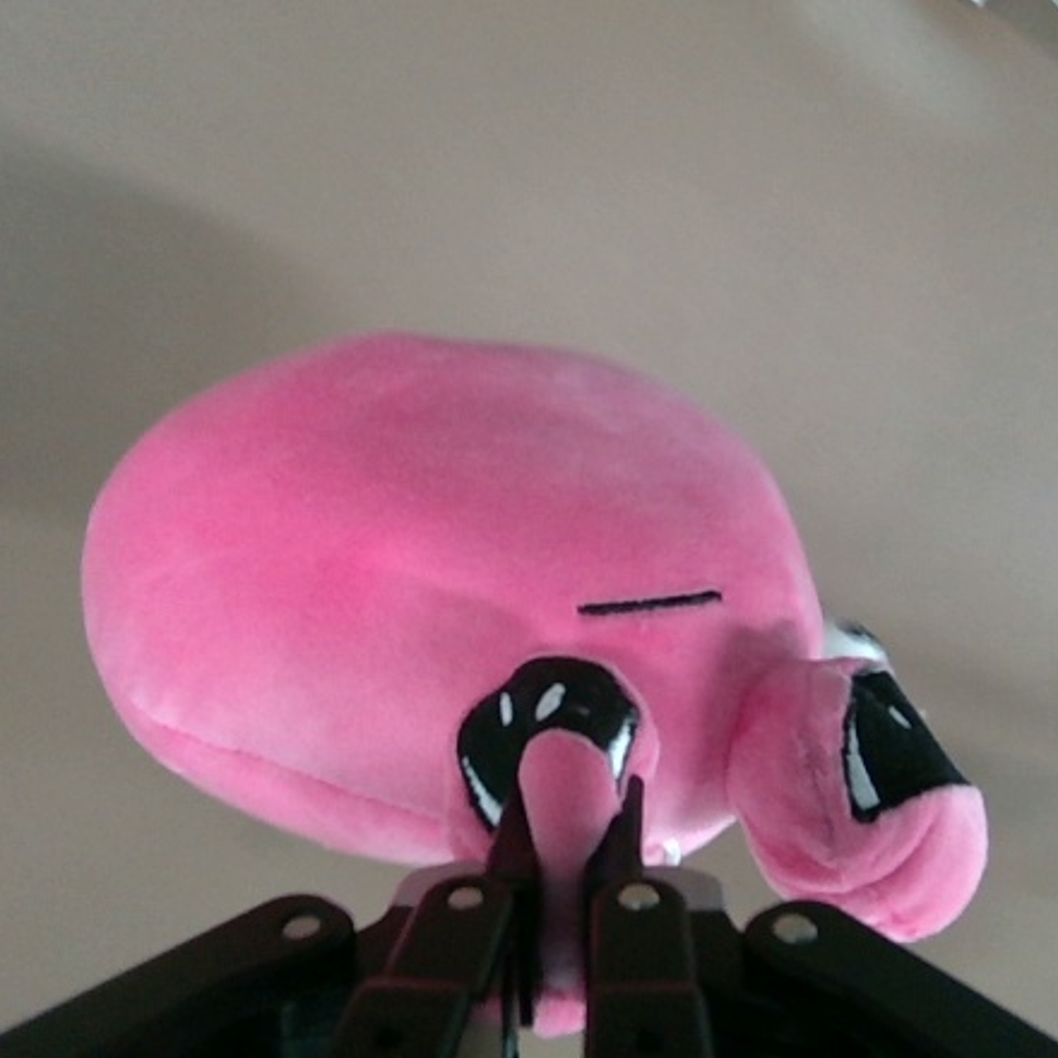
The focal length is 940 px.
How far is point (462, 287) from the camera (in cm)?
49.5
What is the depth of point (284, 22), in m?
0.42
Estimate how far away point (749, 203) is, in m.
0.54
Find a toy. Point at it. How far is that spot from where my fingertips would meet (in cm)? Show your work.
Where the fingertips would meet: at (574, 862), depth ≈ 16.4 cm
Toy: at (409, 578), depth ≈ 17.9 cm
Forward = object depth − fingertip depth = 17.9 − 16.4 = 1.5 cm
Right of the fingertips ≈ -3.2 cm
Down from the fingertips ≈ -4.9 cm
Distance = √(forward² + right² + down²) = √(1.5² + (-3.2)² + (-4.9)²) = 6.0 cm
